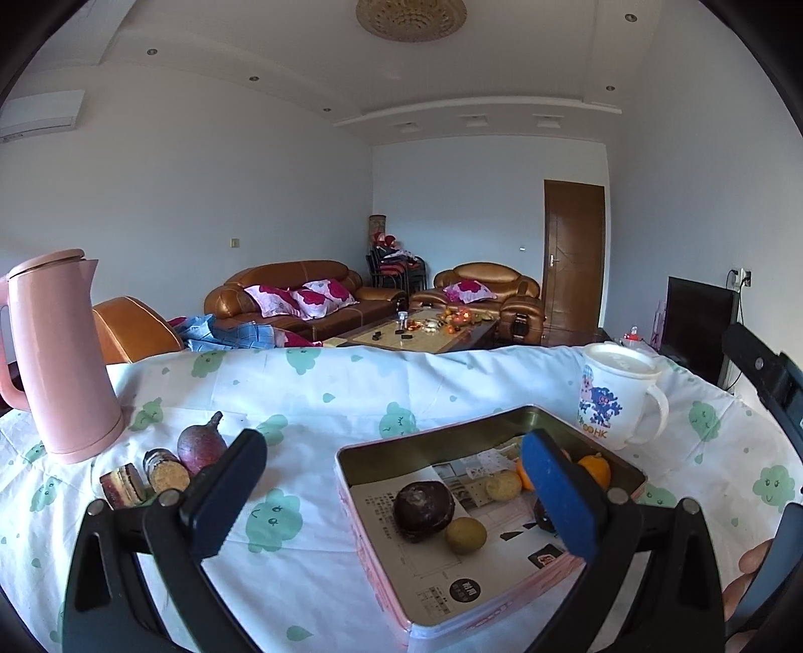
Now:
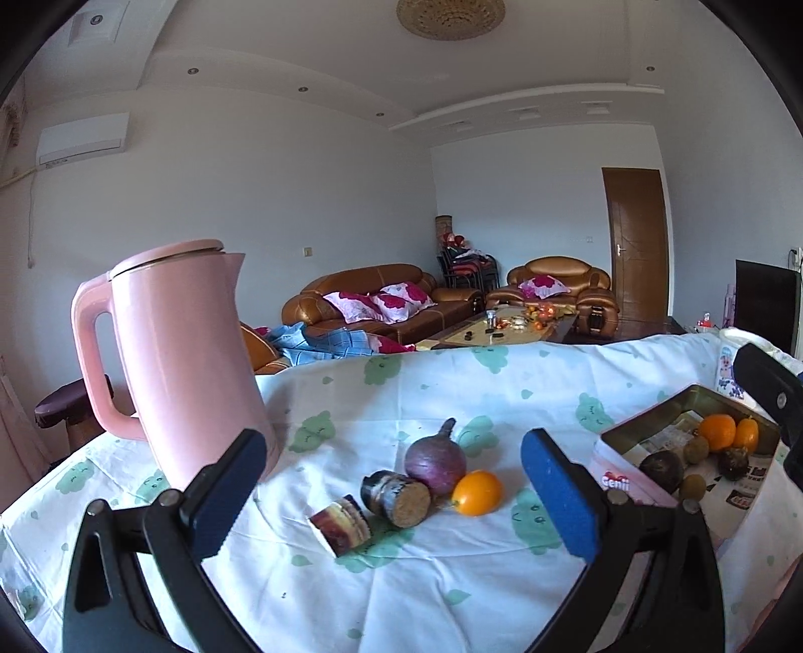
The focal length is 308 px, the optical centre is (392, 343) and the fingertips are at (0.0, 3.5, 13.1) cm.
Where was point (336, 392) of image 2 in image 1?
[169, 382]
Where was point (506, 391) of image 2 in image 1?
[308, 393]
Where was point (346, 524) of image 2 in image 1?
[118, 484]
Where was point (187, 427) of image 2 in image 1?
[53, 404]
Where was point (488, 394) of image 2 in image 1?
[289, 394]
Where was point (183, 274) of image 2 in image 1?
[52, 279]
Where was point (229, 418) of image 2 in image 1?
[82, 399]
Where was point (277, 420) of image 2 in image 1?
[127, 403]
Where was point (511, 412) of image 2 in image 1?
[308, 414]
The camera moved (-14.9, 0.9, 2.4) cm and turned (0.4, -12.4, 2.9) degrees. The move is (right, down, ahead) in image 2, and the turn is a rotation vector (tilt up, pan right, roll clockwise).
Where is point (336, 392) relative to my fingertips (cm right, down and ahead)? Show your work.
Same point in image 1: (169, 382)
Lens distortion: too large to triangulate
Depth ≈ 35.8 cm
Right of the camera ≈ -6.7 cm
Down from the camera ≈ 5.8 cm
From the fingertips = (right, down, depth) - fingertips = (-6.7, 5.8, 35.8) - (0.0, 3.5, 13.1) = (-6.7, 2.3, 22.7) cm
Is that point where the fingertips would close? no
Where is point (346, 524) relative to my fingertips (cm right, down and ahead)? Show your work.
Same point in image 1: (118, 484)
Lens distortion: too large to triangulate
Depth ≈ 17.1 cm
Right of the camera ≈ -3.0 cm
Down from the camera ≈ 11.5 cm
From the fingertips = (right, down, depth) - fingertips = (-3.0, 11.5, 17.1) - (0.0, 3.5, 13.1) = (-3.0, 8.0, 4.0) cm
Is that point where the fingertips would close? no
